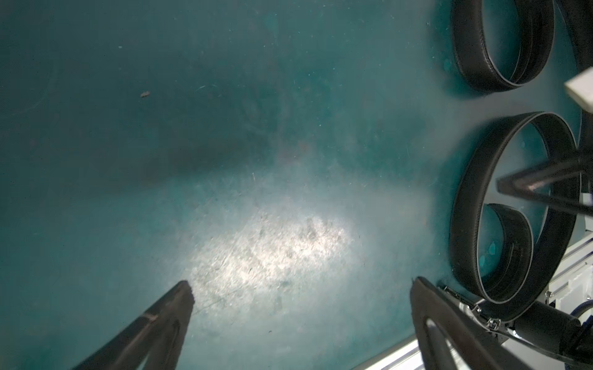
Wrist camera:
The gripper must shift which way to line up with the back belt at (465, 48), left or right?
right
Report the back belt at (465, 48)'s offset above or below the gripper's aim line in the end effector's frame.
up by 11.0cm
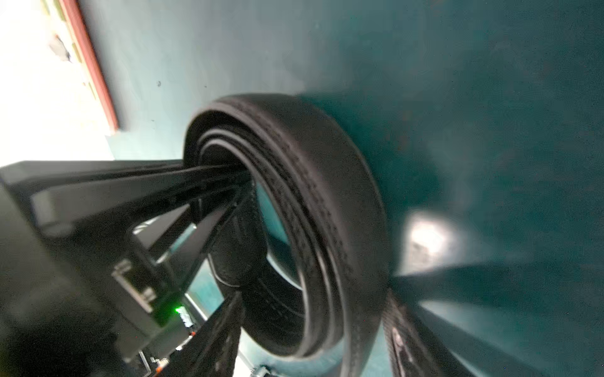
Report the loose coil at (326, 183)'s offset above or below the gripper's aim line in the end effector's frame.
up by 5.8cm
